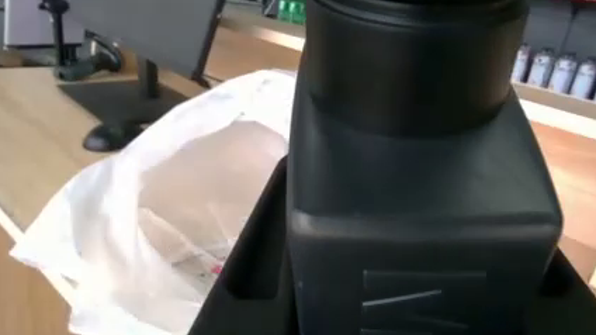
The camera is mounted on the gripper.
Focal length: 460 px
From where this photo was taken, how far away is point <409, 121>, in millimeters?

65 mm.

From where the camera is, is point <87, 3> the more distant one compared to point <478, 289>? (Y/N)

Y.

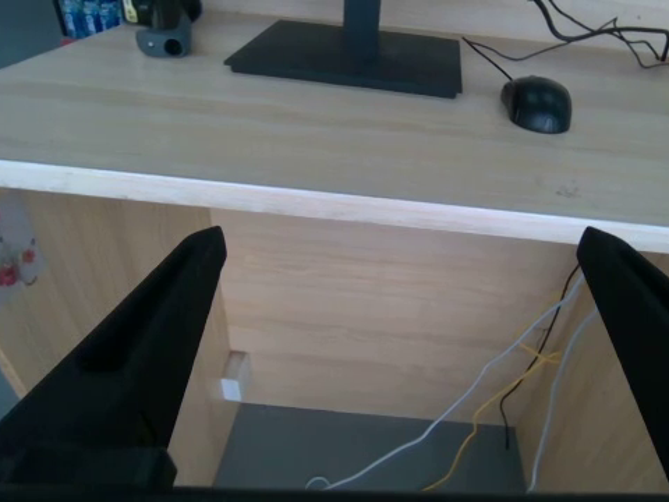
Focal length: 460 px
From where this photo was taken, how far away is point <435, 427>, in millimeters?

1081 mm.

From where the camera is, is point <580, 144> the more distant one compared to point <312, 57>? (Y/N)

N.

